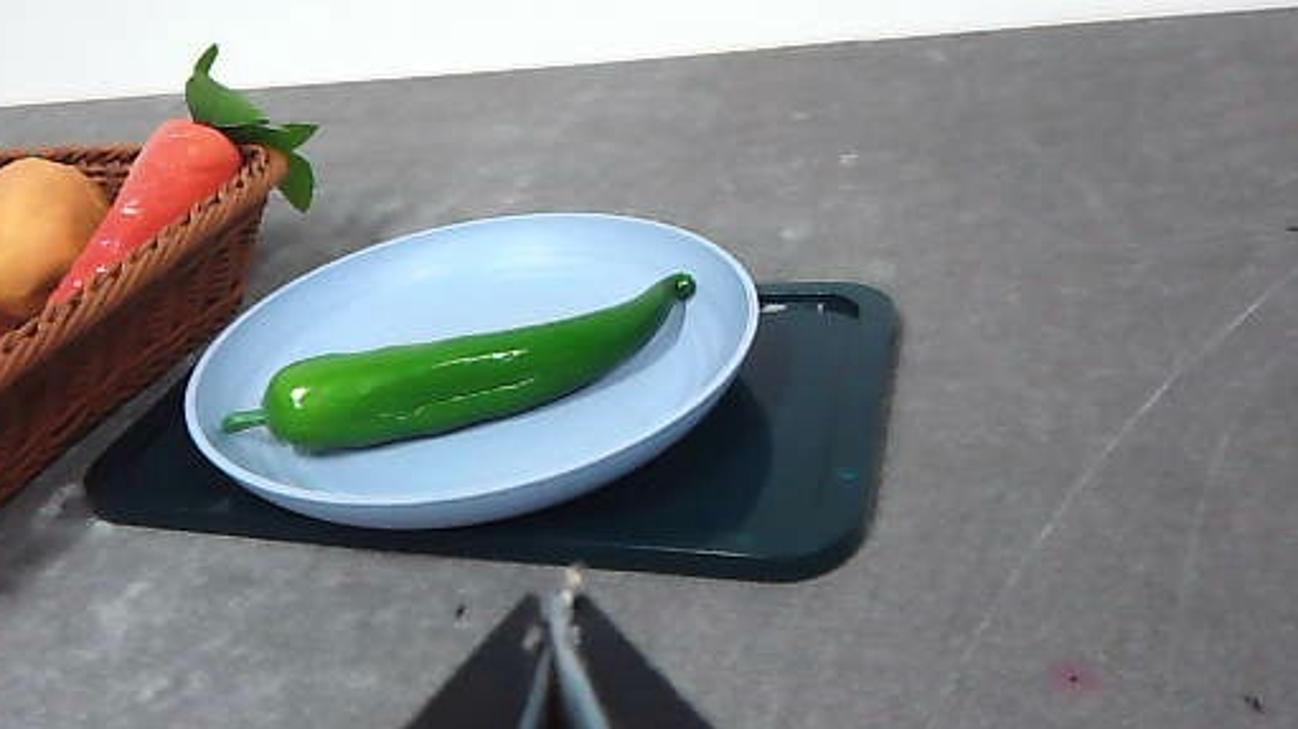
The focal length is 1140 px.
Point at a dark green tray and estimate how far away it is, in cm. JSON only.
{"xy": [763, 496], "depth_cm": 33.7}
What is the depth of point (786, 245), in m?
0.484
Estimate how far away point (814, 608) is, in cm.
30.3
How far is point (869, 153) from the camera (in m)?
0.552
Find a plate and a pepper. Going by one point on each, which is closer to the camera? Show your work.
Plate: pixel (496, 273), depth ≈ 46.5 cm
Pepper: pixel (344, 400), depth ≈ 37.3 cm
Compare the depths: 37.3 < 46.5
Closer: pepper
